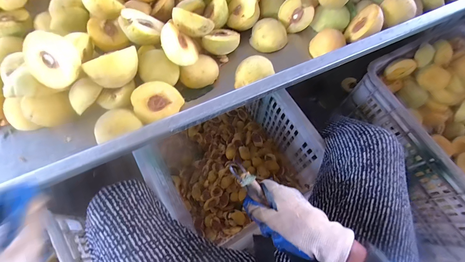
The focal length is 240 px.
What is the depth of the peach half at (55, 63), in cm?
31.6
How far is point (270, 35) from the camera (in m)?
0.41
